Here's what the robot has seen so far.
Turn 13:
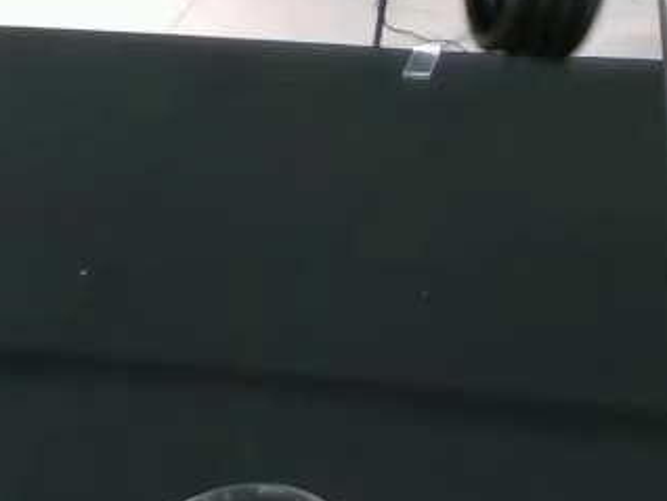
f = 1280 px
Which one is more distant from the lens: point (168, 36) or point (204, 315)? Point (168, 36).
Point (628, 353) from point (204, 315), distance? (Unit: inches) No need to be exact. Approximately 8 in.
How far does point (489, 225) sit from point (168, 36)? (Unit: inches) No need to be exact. Approximately 13 in.
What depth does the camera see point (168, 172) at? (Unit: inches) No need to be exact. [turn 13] Approximately 29 in.
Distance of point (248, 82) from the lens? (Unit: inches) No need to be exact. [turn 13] Approximately 33 in.
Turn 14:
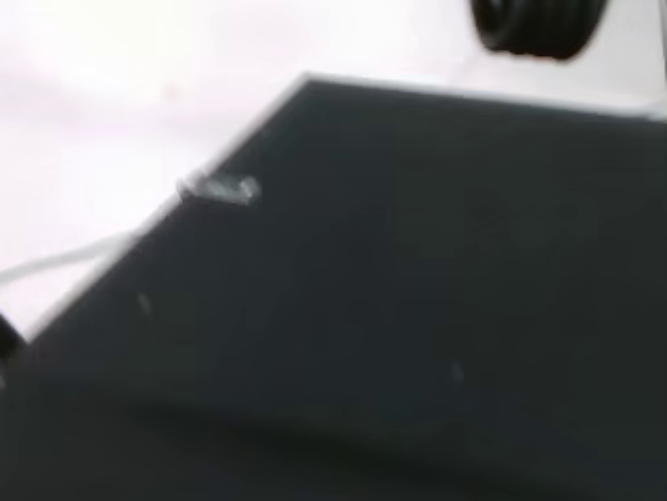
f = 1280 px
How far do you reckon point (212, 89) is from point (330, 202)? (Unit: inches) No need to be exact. Approximately 71 in.
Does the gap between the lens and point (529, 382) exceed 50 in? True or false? False.
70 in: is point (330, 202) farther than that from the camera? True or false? False.
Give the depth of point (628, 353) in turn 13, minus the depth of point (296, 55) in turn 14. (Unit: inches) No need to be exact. -80 in.
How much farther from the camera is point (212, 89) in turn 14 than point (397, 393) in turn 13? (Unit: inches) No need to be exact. 77 in.
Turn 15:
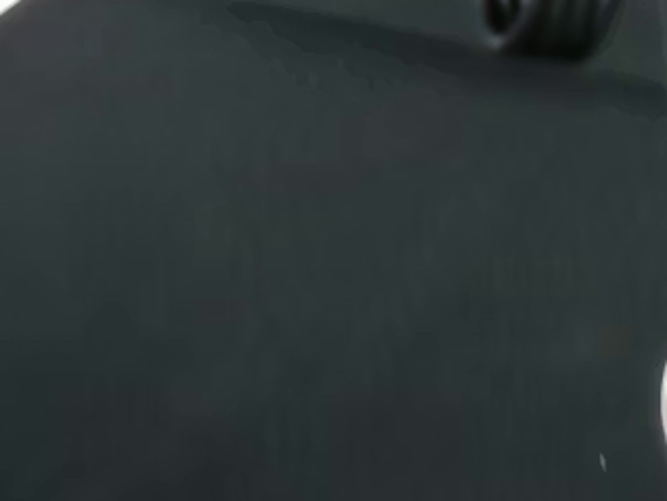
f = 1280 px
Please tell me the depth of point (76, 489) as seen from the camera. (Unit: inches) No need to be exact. Approximately 15 in.
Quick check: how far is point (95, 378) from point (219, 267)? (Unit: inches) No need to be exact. Approximately 2 in.
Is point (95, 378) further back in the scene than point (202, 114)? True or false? False.
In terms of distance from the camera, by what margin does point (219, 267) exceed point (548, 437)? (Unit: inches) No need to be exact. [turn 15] Approximately 3 in.
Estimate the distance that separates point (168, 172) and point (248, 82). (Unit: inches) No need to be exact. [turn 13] Approximately 4 in.
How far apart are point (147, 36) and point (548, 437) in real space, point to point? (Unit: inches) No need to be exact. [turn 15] Approximately 11 in.
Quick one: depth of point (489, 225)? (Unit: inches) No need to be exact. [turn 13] Approximately 27 in.
